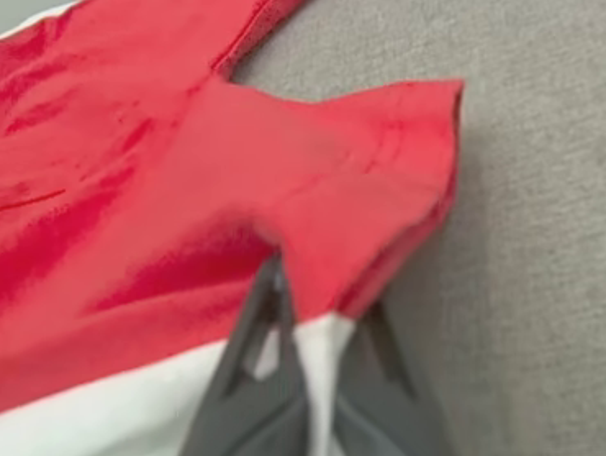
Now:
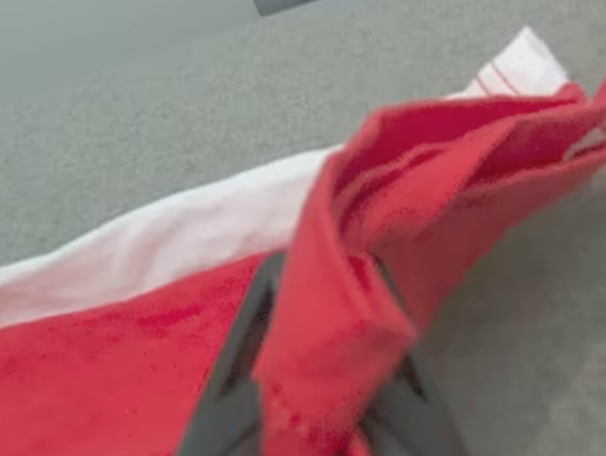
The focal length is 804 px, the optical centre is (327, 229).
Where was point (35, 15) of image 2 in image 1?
out of view
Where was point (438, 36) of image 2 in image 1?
out of view
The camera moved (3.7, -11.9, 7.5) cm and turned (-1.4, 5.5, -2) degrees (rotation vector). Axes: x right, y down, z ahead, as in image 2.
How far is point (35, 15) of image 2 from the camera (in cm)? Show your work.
Match in image 1: out of view, so can't triangulate
Depth by eye: about 65.5 cm
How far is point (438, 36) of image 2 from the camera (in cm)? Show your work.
Match in image 1: out of view, so can't triangulate
Depth by eye: about 26.3 cm
